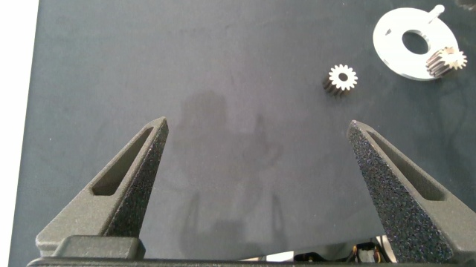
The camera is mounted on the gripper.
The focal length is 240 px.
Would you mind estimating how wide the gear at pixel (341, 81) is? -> 4.0 cm
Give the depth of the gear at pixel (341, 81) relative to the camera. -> 35.2 cm
